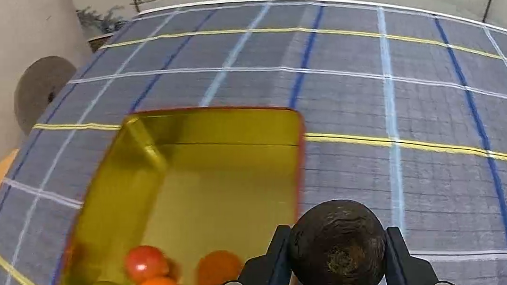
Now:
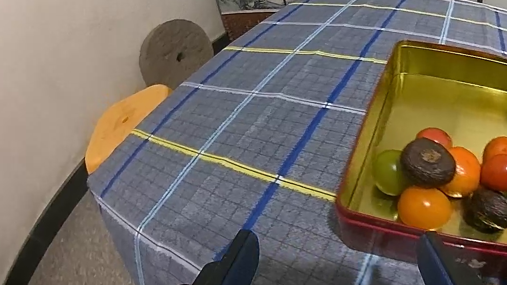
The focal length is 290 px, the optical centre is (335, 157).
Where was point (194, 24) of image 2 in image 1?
[61, 59]
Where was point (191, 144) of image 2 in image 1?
[7, 258]
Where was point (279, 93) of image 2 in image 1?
[53, 192]
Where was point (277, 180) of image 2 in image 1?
out of view
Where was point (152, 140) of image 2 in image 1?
out of view
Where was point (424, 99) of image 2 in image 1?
[163, 183]
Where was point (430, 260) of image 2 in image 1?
on the gripper
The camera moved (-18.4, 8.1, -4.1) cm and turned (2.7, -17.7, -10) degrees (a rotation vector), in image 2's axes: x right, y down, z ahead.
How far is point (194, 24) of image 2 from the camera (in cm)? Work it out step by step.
Same point in image 1: (61, 59)
Lens distortion: too large to triangulate
Depth: about 137.9 cm
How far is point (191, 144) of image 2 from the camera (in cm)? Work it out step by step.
Same point in image 1: (7, 258)
Lens distortion: too large to triangulate
Depth: about 30.3 cm
